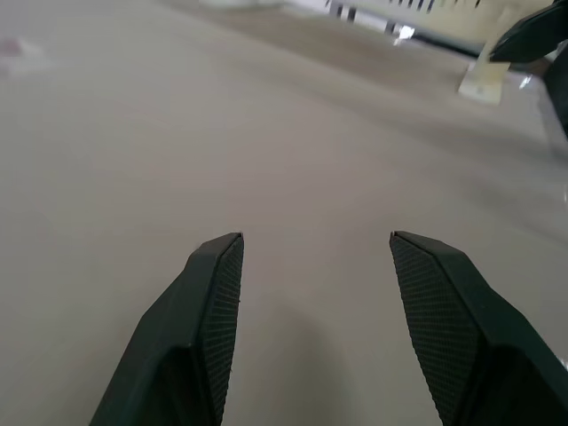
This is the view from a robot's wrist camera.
**hey which is further back, the surface at (11, 412) or the surface at (541, 29)**
It would be the surface at (541, 29).

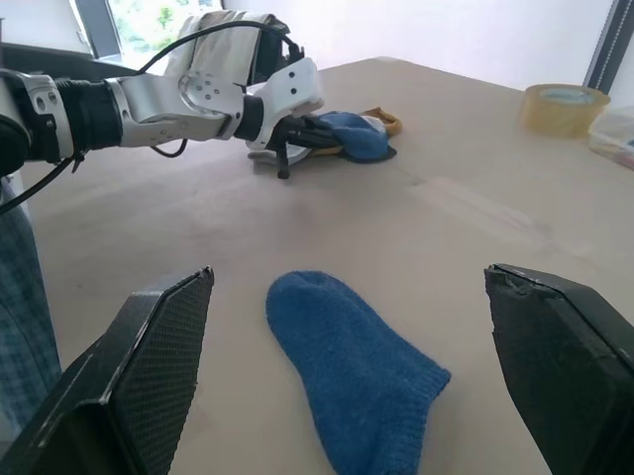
**hey which is further back, the surface at (573, 245) or the surface at (321, 376)**
It would be the surface at (573, 245).

